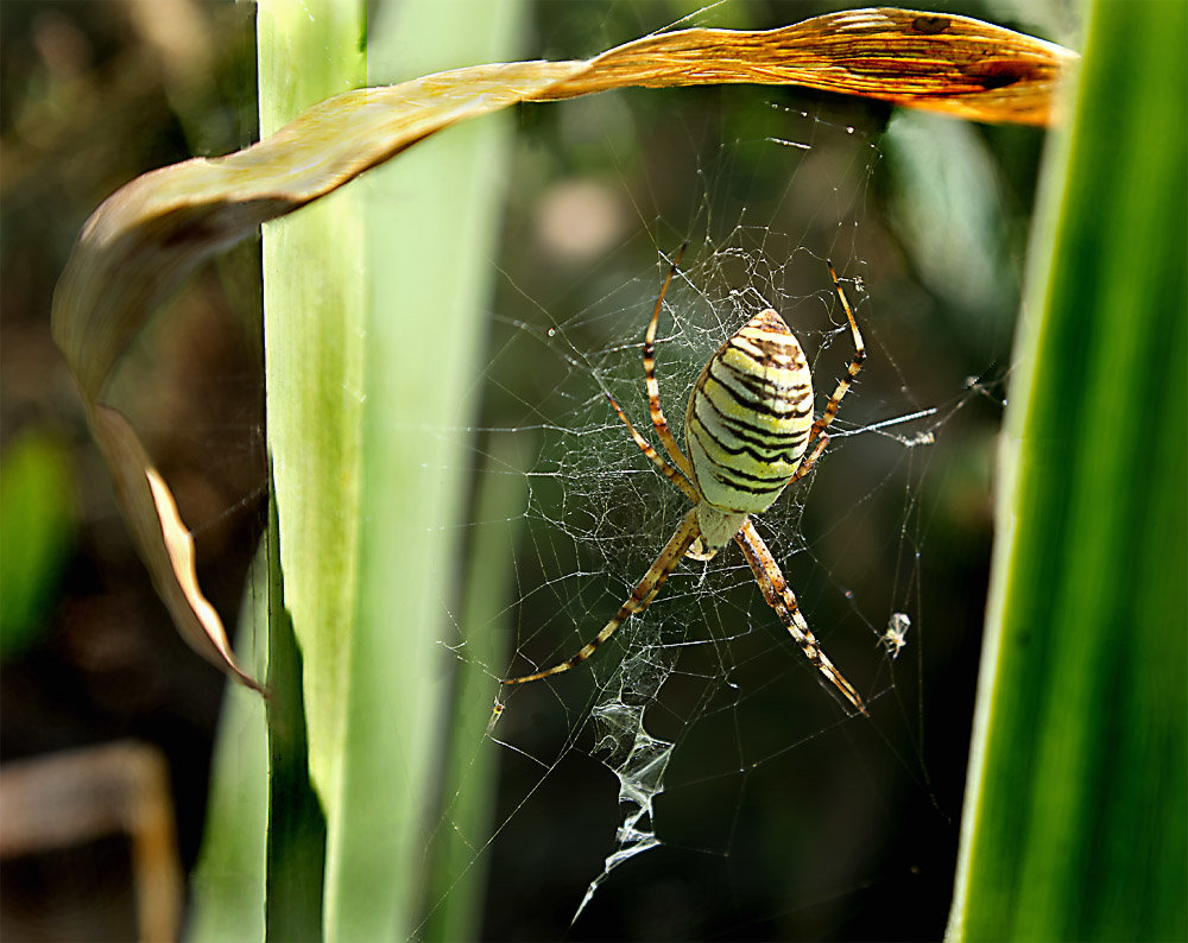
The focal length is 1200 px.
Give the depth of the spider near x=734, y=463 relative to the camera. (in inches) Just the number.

3.2

